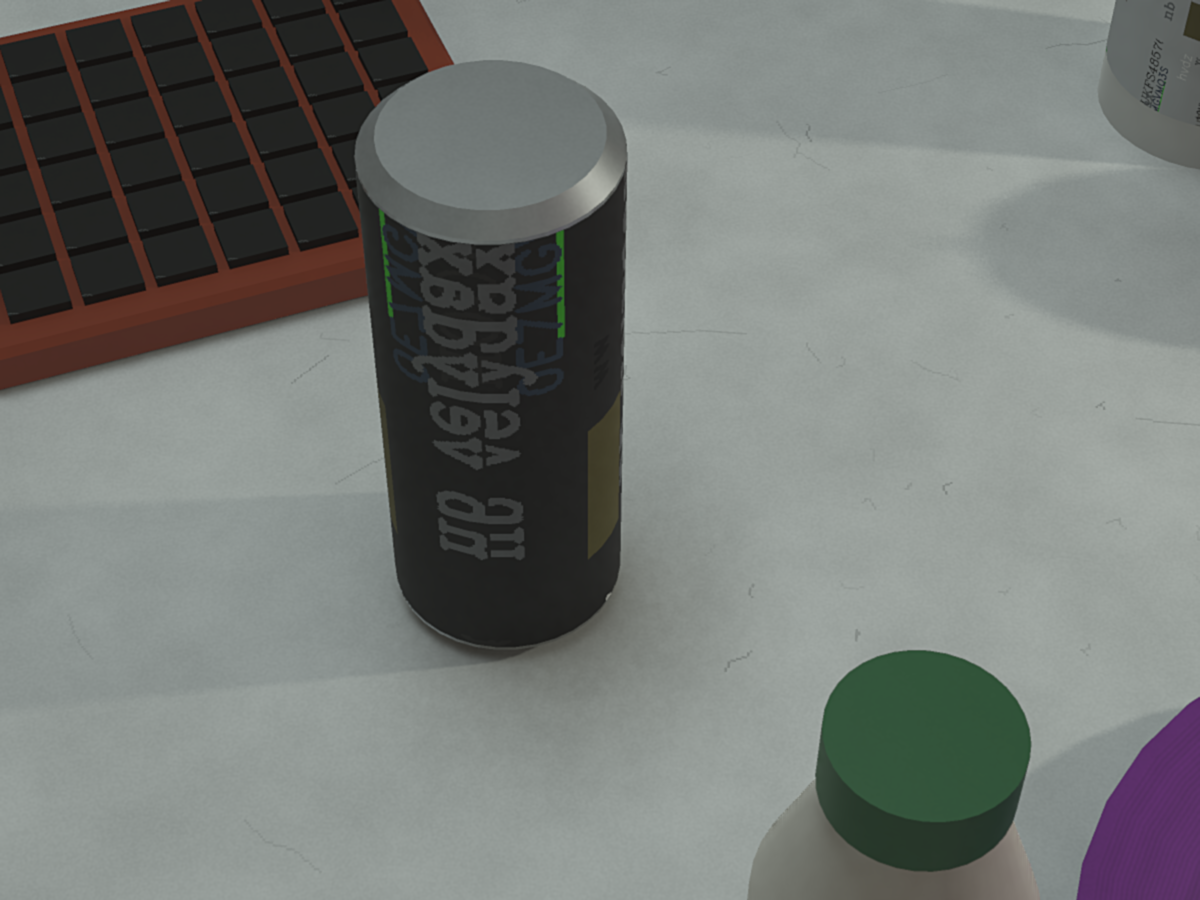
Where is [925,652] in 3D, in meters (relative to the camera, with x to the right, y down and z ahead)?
(0.048, 0.030, 0.332)

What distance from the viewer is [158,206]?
1.948 ft

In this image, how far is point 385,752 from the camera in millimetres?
498

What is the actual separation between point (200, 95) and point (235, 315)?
80 mm

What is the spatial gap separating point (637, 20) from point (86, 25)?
0.533 ft

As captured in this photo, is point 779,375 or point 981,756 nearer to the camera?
point 981,756

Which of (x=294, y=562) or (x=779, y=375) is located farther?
(x=779, y=375)

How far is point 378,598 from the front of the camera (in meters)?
0.527

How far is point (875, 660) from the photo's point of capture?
33.1cm

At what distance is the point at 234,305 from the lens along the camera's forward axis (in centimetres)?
57.8

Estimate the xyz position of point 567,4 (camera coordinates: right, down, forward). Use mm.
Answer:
(-10, -135, 682)

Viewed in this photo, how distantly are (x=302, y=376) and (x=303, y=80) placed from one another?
0.331ft

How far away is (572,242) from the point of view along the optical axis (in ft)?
1.398

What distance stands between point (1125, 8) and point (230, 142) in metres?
0.249

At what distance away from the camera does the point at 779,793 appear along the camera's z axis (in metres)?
0.491

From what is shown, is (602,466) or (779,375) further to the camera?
(779,375)

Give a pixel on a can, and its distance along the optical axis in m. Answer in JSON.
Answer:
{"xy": [498, 345], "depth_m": 0.439}

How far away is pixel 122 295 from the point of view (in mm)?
575
